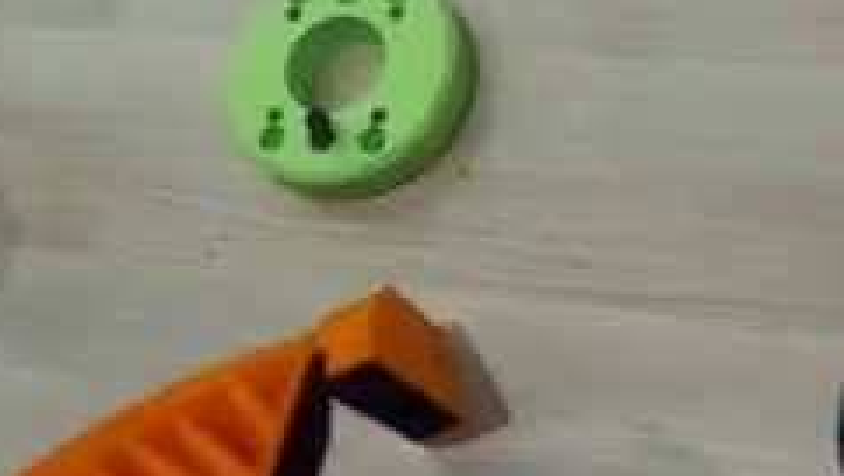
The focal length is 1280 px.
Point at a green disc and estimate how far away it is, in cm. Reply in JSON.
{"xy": [351, 148], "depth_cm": 43.8}
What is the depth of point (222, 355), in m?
0.45
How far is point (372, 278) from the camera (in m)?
0.44
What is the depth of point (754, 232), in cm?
41.3
